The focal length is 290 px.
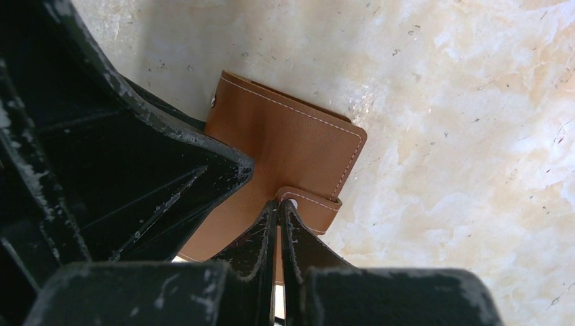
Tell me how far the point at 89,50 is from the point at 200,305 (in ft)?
0.142

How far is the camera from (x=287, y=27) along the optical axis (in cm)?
14.4

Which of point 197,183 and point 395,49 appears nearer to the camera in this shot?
point 197,183

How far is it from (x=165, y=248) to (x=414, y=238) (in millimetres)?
150

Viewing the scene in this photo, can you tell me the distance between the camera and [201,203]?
0.385 ft

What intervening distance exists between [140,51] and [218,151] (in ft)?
0.260

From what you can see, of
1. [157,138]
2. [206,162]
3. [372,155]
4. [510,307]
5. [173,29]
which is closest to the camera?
[157,138]

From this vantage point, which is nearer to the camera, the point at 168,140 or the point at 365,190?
the point at 168,140

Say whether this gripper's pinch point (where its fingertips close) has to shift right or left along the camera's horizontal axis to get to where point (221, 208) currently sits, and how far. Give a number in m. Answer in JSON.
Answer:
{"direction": "left", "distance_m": 0.032}

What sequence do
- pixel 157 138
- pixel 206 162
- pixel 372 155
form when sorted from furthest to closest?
pixel 372 155
pixel 206 162
pixel 157 138

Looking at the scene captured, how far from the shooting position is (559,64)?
15.4 centimetres

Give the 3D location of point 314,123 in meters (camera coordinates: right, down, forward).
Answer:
(0.013, -0.020, 0.144)

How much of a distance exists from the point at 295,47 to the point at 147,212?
104 mm

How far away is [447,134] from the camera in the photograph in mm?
164

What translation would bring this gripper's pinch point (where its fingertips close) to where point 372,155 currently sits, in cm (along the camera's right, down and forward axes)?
(5.2, -2.6, 1.8)

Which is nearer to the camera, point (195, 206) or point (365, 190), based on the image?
point (195, 206)

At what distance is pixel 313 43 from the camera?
0.146 metres

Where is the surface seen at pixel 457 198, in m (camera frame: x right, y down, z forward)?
(0.104, 0.021, 0.178)

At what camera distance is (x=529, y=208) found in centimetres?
18.2

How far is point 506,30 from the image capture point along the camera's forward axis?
0.148 m

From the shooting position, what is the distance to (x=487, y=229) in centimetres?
18.6

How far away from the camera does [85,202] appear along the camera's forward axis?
0.071m

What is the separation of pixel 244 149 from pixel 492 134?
140 mm

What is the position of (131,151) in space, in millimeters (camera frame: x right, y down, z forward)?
(-39, -3, 73)

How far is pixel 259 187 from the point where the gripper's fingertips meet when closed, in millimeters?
15

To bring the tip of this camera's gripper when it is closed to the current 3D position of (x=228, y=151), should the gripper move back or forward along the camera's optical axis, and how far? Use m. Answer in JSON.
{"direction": "back", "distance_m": 0.036}
